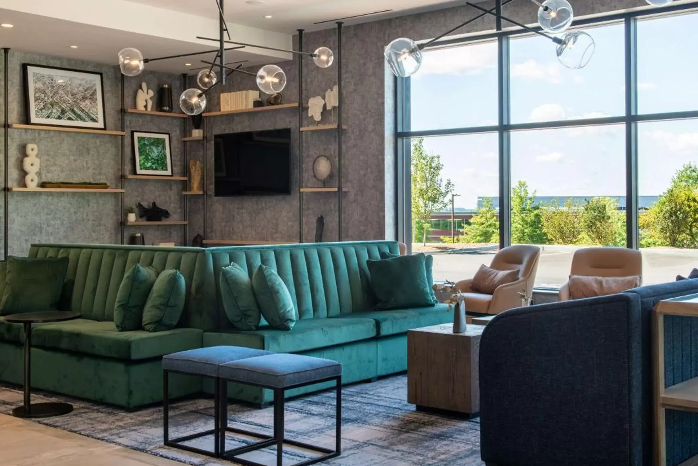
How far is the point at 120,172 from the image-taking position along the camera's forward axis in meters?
9.85

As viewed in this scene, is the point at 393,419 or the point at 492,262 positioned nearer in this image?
the point at 393,419

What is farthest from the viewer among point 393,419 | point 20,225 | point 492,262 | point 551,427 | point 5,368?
point 20,225

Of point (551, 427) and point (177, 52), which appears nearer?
point (551, 427)

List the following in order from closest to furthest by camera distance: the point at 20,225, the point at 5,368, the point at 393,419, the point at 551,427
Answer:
the point at 551,427, the point at 393,419, the point at 5,368, the point at 20,225

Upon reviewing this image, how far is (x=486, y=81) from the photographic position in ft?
27.0

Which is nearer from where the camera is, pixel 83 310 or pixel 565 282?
pixel 83 310

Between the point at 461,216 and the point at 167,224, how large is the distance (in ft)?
12.7

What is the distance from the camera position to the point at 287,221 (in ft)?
31.4

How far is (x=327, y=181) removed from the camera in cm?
910

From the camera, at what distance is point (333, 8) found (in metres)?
8.19

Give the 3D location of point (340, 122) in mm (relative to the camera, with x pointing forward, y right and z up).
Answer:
(8902, -87, 1189)

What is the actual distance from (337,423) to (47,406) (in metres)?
2.00

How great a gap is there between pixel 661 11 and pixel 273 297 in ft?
14.3

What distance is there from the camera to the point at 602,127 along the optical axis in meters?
7.44

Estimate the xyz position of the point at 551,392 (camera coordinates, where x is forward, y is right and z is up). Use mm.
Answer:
(3327, 817, -640)

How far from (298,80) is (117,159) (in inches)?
93.2

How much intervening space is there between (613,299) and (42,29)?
21.2ft

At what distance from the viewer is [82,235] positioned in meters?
9.54

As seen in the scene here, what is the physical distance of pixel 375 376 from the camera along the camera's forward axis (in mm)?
5662

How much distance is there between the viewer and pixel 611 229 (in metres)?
7.43

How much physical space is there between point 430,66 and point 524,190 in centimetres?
171

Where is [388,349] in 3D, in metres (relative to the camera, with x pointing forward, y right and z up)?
(5.75, 0.27, -0.80)
